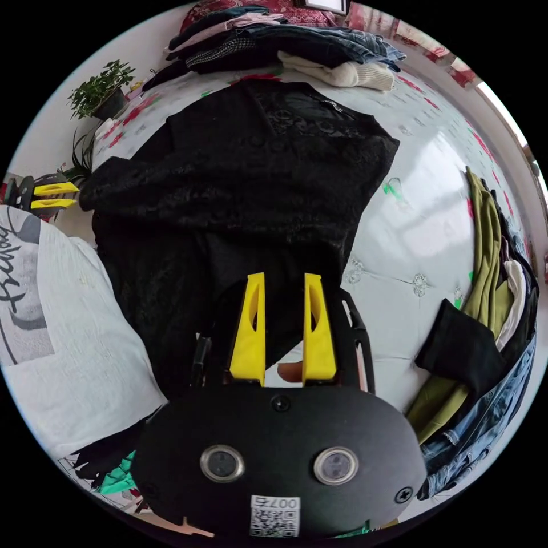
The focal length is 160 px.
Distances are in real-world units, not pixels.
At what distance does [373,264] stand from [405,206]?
0.111m

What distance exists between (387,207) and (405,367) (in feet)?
0.756

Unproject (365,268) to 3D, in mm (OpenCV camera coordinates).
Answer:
(111, -13, 176)

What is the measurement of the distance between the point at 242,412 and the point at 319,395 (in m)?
0.026

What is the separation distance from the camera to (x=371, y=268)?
175mm

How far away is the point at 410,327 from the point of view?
16.7 cm

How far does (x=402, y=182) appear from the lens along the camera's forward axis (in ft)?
0.568

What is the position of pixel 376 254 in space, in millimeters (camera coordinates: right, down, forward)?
(128, -31, 175)

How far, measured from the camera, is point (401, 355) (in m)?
0.166

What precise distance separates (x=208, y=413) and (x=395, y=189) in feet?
0.987

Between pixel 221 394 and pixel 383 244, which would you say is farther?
pixel 383 244

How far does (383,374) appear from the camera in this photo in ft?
0.550

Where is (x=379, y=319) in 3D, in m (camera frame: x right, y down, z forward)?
(0.133, 0.050, 0.172)

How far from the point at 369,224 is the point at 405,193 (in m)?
0.097

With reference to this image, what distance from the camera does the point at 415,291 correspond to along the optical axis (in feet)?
0.550

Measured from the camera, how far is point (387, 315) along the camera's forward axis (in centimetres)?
17.1

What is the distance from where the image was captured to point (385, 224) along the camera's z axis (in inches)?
6.88

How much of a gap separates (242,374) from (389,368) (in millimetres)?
220

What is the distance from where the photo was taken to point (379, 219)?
0.576 feet
